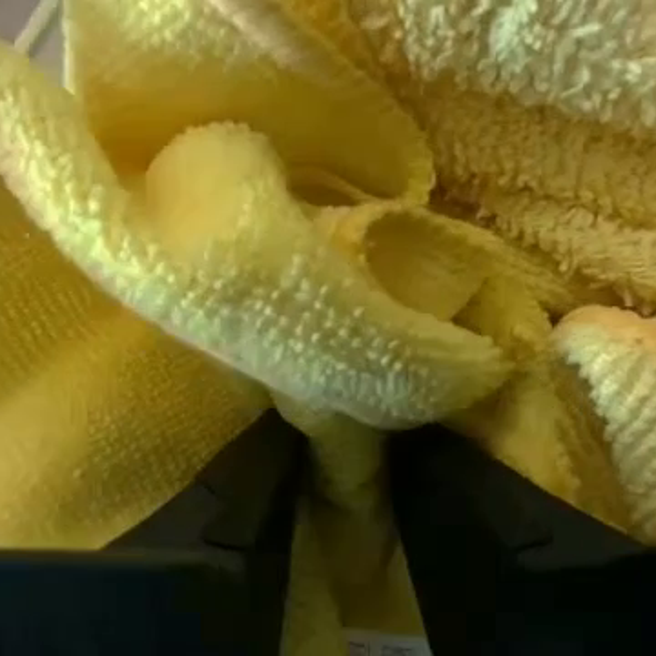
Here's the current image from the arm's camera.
From where the picture was taken, the yellow towel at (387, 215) is about 0.087 m away.
The sideways and vertical offset from the gripper's axis to the yellow towel is 0.003 m to the right and 0.042 m up.
